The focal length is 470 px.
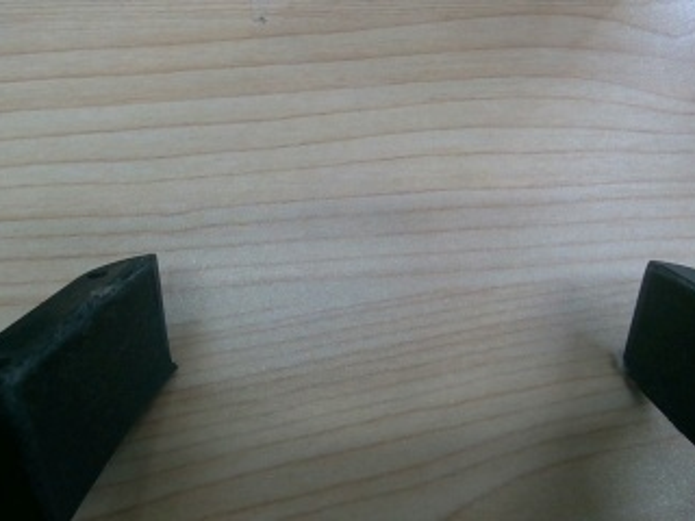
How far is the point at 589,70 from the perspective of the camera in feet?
0.447

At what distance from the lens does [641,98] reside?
5.18 inches

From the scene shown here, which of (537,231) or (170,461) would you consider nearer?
(170,461)

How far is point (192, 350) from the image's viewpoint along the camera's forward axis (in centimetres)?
10.3

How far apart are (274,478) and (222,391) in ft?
0.068

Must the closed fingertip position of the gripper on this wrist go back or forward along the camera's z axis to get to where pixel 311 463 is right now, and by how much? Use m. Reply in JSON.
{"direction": "back", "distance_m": 0.020}

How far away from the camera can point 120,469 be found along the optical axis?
0.093 metres

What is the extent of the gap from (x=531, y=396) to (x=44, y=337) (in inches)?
3.48

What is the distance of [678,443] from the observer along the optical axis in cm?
9.5

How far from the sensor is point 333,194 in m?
0.120

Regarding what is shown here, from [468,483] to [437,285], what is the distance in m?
0.042

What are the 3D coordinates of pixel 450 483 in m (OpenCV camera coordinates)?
(0.020, 0.044, 0.092)

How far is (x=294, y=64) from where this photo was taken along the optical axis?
138mm

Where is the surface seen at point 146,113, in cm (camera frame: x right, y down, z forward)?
(-5.6, -4.1, 13.0)

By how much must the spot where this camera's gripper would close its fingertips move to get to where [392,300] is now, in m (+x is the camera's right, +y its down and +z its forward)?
(-0.001, 0.002, -0.006)

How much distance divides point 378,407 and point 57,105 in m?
0.119

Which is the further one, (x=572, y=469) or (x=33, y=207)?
(x=33, y=207)

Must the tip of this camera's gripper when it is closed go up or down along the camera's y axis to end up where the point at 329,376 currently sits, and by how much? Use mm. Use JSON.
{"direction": "down", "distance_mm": 17}

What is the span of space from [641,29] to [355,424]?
145 millimetres

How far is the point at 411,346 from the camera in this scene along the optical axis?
103mm

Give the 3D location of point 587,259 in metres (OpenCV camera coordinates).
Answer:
(0.057, 0.000, 0.111)

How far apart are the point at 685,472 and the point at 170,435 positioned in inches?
4.07

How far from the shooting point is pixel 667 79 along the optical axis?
0.135m

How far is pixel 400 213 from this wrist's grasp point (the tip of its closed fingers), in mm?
20
